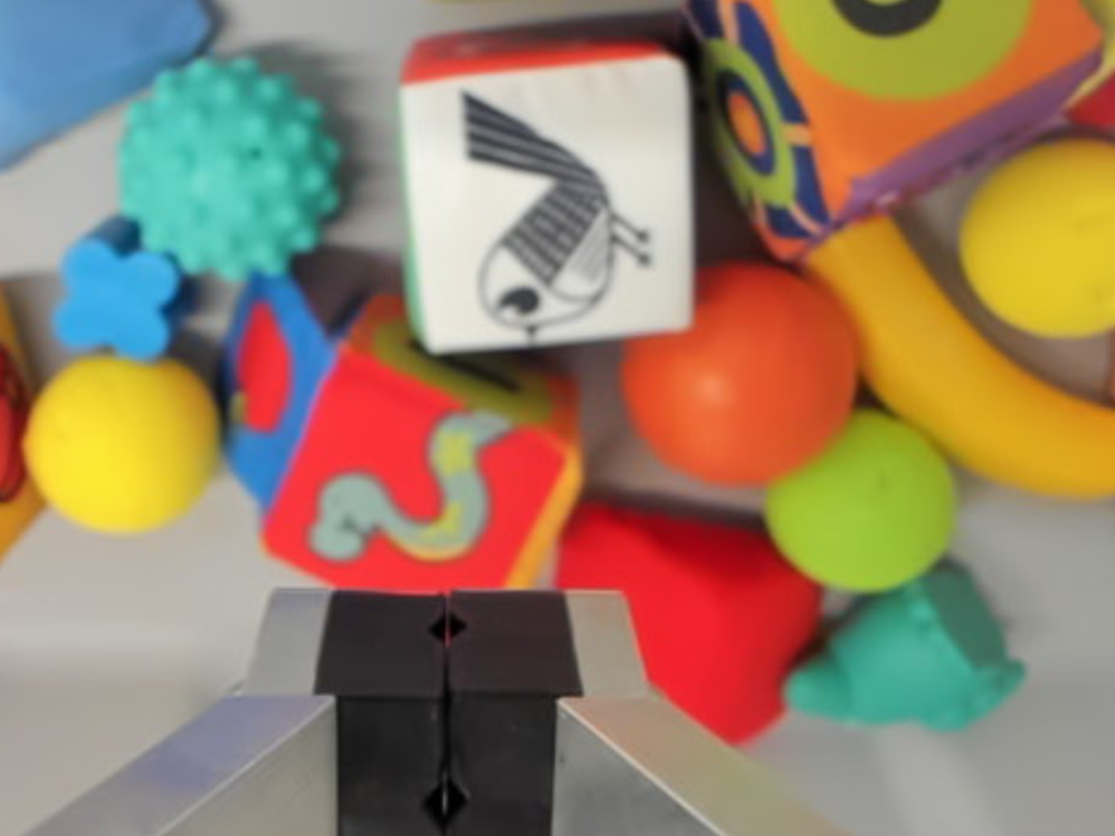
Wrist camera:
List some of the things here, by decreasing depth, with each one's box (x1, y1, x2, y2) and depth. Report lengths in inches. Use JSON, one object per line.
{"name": "green ball", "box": [765, 412, 955, 593], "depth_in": 15.2}
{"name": "yellow ball", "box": [24, 355, 219, 534], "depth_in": 15.0}
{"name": "orange ball", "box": [622, 262, 858, 486], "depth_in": 14.1}
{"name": "teal spiky ball", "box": [119, 57, 341, 279], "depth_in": 13.7}
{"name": "white bird cube", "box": [400, 31, 696, 353], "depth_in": 13.0}

